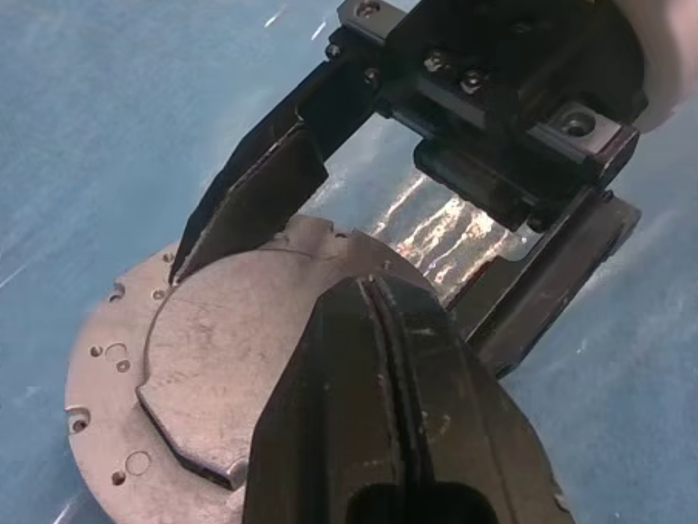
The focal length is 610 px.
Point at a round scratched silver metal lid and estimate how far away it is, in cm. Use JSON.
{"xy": [176, 368], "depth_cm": 13.3}
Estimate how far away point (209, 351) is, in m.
0.135
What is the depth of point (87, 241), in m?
0.209
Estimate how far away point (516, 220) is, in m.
0.148
